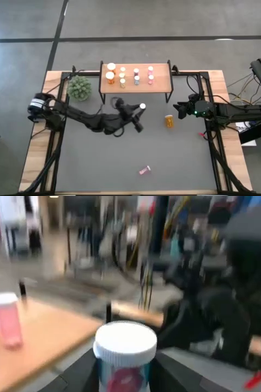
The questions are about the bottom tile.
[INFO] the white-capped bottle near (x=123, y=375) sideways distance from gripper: Left: 0.2 centimeters.
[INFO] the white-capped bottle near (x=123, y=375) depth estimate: 8.8 centimeters.
